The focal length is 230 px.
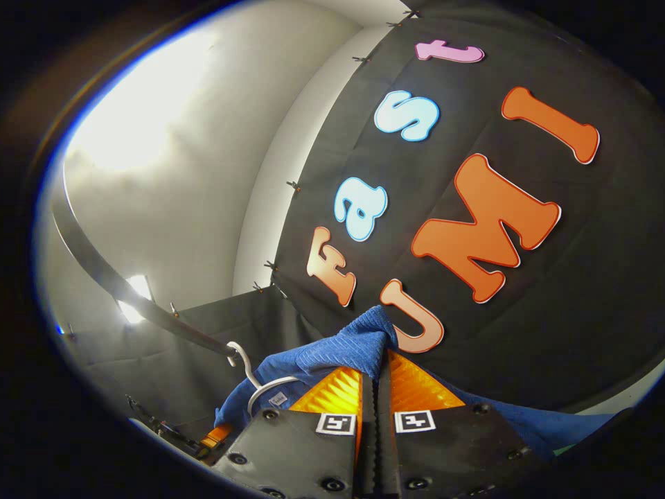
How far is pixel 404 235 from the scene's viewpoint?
0.68m

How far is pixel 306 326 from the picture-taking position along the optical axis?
116.8cm

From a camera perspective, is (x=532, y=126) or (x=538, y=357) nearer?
(x=532, y=126)

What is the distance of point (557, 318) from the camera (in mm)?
364

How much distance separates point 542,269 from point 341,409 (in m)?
0.65

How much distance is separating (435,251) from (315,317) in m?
0.80

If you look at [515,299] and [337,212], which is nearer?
[515,299]

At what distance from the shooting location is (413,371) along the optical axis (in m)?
0.09

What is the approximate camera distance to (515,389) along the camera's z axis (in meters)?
0.47

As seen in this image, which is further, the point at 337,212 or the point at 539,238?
the point at 337,212

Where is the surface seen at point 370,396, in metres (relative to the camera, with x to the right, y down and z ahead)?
(0.012, 0.068, 0.073)

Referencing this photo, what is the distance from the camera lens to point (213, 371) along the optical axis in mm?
713

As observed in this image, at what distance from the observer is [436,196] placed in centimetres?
58.3

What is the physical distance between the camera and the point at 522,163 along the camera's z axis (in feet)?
1.24

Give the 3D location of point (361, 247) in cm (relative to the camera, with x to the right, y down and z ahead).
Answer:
(10.6, -0.7, 82.4)

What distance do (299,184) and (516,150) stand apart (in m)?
0.93

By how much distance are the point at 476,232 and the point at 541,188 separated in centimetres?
23.9
